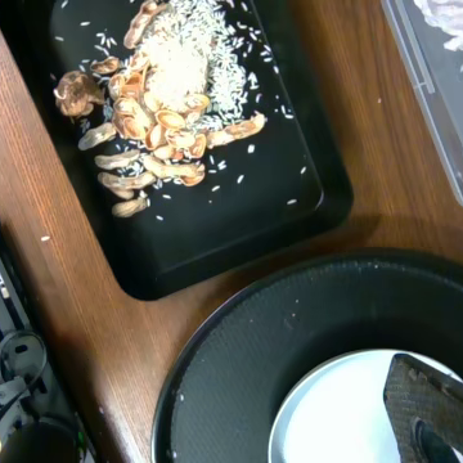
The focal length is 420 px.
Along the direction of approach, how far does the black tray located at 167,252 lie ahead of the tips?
roughly 23.9cm
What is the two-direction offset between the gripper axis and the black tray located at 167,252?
1.6cm to the left, 9.9cm down
